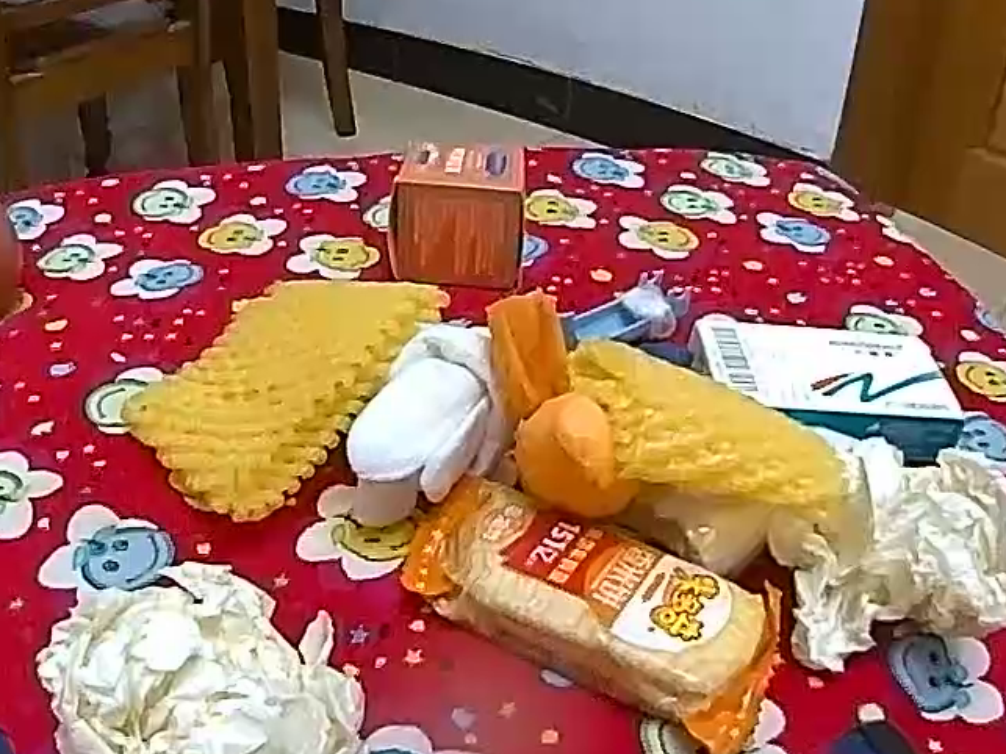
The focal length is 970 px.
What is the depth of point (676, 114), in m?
1.79
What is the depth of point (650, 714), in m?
0.22
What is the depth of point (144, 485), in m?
0.28
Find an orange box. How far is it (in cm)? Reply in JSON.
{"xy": [454, 207], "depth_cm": 35.3}
